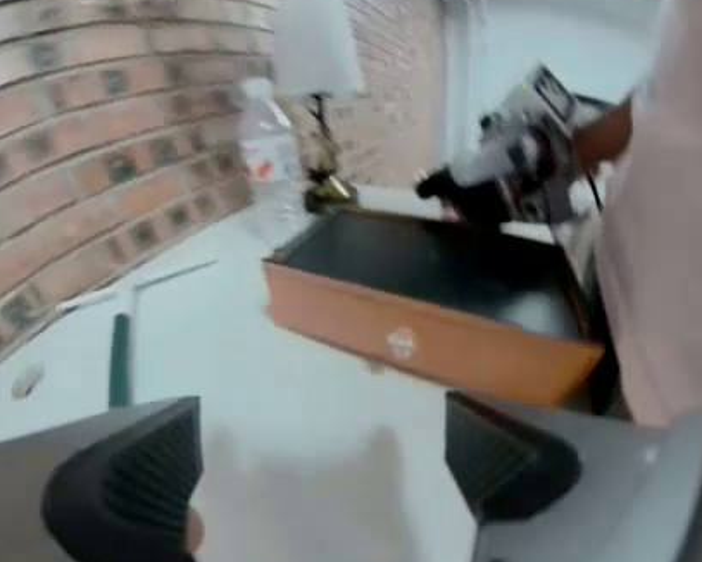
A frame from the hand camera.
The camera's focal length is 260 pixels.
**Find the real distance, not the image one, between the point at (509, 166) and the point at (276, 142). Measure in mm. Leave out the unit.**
243

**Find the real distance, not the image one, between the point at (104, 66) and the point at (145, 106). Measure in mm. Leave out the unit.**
84

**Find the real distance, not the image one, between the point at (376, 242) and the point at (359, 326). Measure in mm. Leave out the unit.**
80

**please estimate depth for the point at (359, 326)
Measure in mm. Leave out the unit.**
198

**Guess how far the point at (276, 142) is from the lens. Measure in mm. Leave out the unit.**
276

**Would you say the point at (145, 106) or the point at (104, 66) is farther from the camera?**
point at (145, 106)

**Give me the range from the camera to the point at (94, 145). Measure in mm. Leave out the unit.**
212

